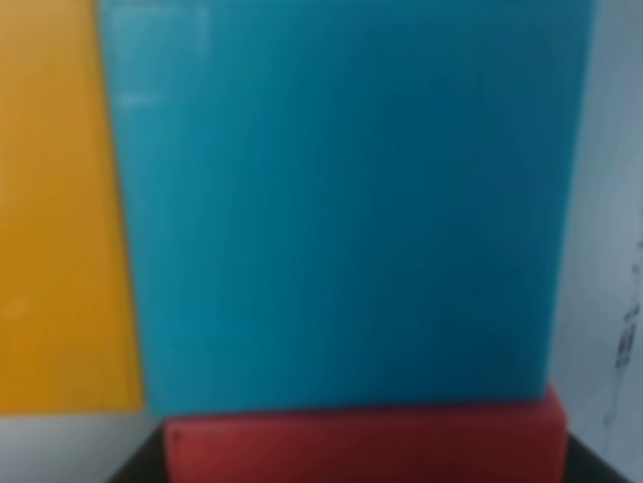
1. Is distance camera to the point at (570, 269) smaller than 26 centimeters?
Yes
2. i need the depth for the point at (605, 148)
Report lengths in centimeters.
12 centimeters
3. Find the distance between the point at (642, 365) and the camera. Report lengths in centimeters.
14 centimeters
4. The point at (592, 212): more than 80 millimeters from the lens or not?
Yes
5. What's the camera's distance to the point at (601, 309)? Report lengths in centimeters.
13 centimeters
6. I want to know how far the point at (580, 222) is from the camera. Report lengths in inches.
5 inches
